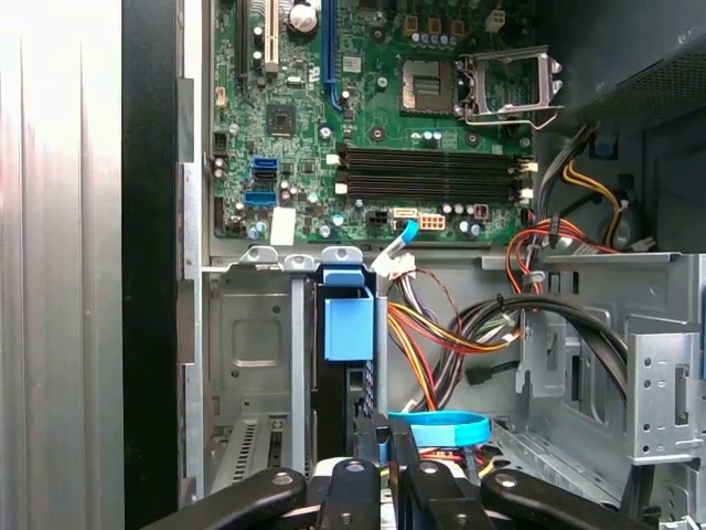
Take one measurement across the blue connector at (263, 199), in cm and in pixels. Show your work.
Real size: about 2.4 cm
Edge pixels: (243, 199), (276, 199)
Size in pixels = 276 - 243 = 33 px
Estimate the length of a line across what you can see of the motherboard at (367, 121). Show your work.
Real size: about 23.6 cm
Edge pixels: (213, 121), (526, 122)
Size in pixels = sqrt((526 - 213)^2 + (122 - 121)^2) = 313 px
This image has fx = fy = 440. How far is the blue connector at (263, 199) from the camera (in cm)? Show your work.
Distance from the camera = focal length * real size / size in pixels = 440 * 2.4 / 33 = 32.0 cm
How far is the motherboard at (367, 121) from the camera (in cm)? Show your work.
Distance from the camera = focal length * real size / size in pixels = 440 * 23.6 / 313 = 33.2 cm
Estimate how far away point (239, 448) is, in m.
0.275
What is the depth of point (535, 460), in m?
0.286
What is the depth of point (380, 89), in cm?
33.4
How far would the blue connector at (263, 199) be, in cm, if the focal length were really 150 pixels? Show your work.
Distance from the camera = focal length * real size / size in pixels = 150 * 2.4 / 33 = 10.9 cm
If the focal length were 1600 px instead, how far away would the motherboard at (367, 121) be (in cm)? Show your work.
Distance from the camera = focal length * real size / size in pixels = 1600 * 23.6 / 313 = 120.6 cm
